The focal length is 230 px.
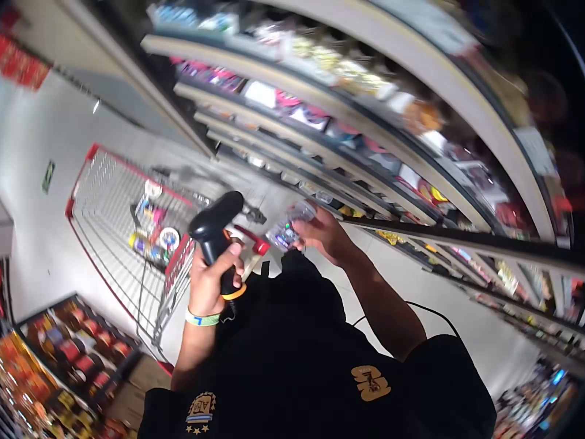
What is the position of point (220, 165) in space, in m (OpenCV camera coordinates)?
(-0.447, -0.337, 1.329)

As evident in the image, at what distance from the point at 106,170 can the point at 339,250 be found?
1.05m

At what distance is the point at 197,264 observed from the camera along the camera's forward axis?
323mm

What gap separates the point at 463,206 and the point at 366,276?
0.29 m

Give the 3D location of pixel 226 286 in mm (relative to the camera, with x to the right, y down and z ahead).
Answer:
(-104, 107, 340)

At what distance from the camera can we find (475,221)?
1.358ft

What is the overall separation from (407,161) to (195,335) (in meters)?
0.48

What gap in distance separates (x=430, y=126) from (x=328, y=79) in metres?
0.19

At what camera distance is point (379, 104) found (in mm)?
310

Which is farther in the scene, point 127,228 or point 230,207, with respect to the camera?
point 127,228

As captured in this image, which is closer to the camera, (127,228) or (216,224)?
(216,224)

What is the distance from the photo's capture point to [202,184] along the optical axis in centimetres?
132.0

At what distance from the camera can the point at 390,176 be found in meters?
0.57

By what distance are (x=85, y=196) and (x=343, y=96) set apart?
1.07 meters

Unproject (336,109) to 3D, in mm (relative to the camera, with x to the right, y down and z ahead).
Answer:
(76, -185, 345)

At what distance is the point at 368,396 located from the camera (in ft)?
0.57

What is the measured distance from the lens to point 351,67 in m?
0.28

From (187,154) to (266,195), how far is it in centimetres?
58.2

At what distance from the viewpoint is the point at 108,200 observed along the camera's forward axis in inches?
32.80

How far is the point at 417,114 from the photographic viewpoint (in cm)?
29.4
